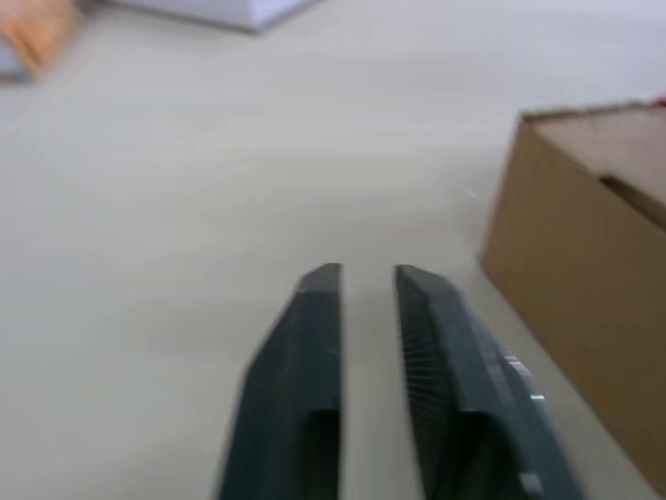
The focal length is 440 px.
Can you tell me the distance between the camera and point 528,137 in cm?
12.3

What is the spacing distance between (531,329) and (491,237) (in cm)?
3.3

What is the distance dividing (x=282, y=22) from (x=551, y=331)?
0.331 meters

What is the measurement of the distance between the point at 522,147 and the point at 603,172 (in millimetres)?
27

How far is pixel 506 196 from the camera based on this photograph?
0.137 m

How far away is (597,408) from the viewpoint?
11.6cm

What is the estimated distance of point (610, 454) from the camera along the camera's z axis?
10.9cm

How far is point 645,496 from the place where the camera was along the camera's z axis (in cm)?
10.2

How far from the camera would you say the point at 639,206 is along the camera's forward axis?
9.8 centimetres

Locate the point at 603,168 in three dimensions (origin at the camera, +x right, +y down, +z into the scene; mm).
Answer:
(65, -20, 105)

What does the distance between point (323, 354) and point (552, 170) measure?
87 millimetres

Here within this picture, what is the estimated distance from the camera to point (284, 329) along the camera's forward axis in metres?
0.070

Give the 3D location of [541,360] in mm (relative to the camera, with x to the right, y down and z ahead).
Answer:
(62, 33, 129)

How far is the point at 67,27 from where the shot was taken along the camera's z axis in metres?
0.314

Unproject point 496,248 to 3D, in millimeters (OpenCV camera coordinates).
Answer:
(55, 0, 148)

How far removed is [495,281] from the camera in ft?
0.498

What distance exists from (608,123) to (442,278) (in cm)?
8.2

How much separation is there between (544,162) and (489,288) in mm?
49
